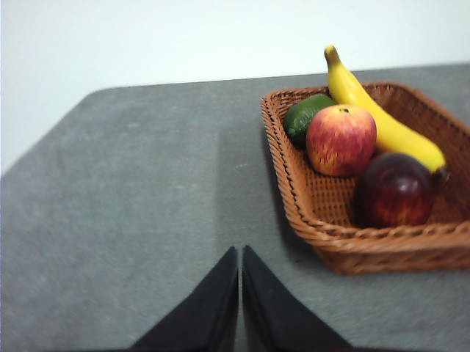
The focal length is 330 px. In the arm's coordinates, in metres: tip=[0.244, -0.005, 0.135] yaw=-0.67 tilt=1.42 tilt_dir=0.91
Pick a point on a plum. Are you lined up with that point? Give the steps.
Plum: pixel (396, 191)
Where the gripper would land, going straight down: below the image
Error right in the image ≈ 0.112 m
Error up in the image ≈ 0.118 m
Image right, in the arm's axes = (cos(yaw), sin(yaw)) = (cos(-0.67), sin(-0.67)) = (0.784, -0.621)
Image up, in the arm's axes = (-sin(yaw), cos(yaw)) = (0.621, 0.784)
Move = error right × image right + error up × image up = 0.112 × (0.784, -0.621) + 0.118 × (0.621, 0.784) = (0.161, 0.023) m
Target = tip + move = (0.244, -0.005) + (0.161, 0.023) = (0.405, 0.018) m
Distance to move = √(0.161² + 0.023²) = 0.163 m
Lined up (within 0.02 m)? 0.163 ≥ 0.02, so no
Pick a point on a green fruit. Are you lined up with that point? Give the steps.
Green fruit: pixel (302, 116)
Where the gripper would land, going straight down: below the image
Error right in the image ≈ 0.068 m
Error up in the image ≈ 0.273 m
Image right, in the arm's axes = (cos(yaw), sin(yaw)) = (cos(-0.67), sin(-0.67)) = (0.784, -0.621)
Image up, in the arm's axes = (-sin(yaw), cos(yaw)) = (0.621, 0.784)
Move = error right × image right + error up × image up = 0.068 × (0.784, -0.621) + 0.273 × (0.621, 0.784) = (0.223, 0.172) m
Target = tip + move = (0.244, -0.005) + (0.223, 0.172) = (0.467, 0.167) m
Distance to move = √(0.223² + 0.172²) = 0.282 m
Lined up (within 0.02 m)? 0.282 ≥ 0.02, so no
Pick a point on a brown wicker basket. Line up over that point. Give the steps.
Brown wicker basket: pixel (308, 213)
Where the gripper would land, going straight down: below the image
Error right in the image ≈ 0.044 m
Error up in the image ≈ 0.097 m
Image right, in the arm's axes = (cos(yaw), sin(yaw)) = (cos(-0.67), sin(-0.67)) = (0.784, -0.621)
Image up, in the arm's axes = (-sin(yaw), cos(yaw)) = (0.621, 0.784)
Move = error right × image right + error up × image up = 0.044 × (0.784, -0.621) + 0.097 × (0.621, 0.784) = (0.095, 0.049) m
Target = tip + move = (0.244, -0.005) + (0.095, 0.049) = (0.339, 0.044) m
Distance to move = √(0.095² + 0.049²) = 0.107 m
Already lined up (within 0.02 m)? 0.107 ≥ 0.02, so no
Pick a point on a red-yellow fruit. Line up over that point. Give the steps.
Red-yellow fruit: pixel (341, 140)
Where the gripper would land, going straight down: below the image
Error right in the image ≈ 0.093 m
Error up in the image ≈ 0.201 m
Image right, in the arm's axes = (cos(yaw), sin(yaw)) = (cos(-0.67), sin(-0.67)) = (0.784, -0.621)
Image up, in the arm's axes = (-sin(yaw), cos(yaw)) = (0.621, 0.784)
Move = error right × image right + error up × image up = 0.093 × (0.784, -0.621) + 0.201 × (0.621, 0.784) = (0.198, 0.100) m
Target = tip + move = (0.244, -0.005) + (0.198, 0.100) = (0.442, 0.095) m
Distance to move = √(0.198² + 0.100²) = 0.222 m
Already lined up (within 0.02 m)? 0.222 ≥ 0.02, so no
